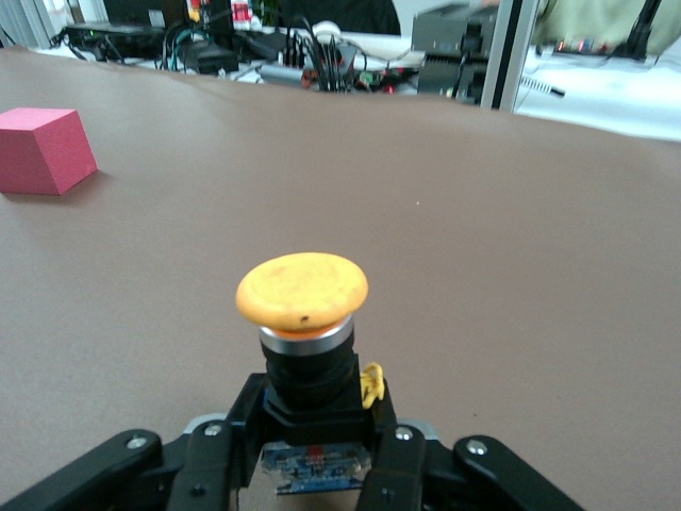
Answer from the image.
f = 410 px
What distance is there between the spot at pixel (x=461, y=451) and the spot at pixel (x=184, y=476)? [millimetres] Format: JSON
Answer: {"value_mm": 68}
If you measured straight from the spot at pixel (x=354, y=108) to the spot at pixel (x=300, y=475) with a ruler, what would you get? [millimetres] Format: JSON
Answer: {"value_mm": 541}
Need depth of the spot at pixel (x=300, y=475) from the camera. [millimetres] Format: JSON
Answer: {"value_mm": 134}
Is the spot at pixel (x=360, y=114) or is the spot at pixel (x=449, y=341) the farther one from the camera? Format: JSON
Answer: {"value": "spot at pixel (x=360, y=114)"}
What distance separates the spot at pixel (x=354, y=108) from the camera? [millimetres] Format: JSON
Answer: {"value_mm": 590}
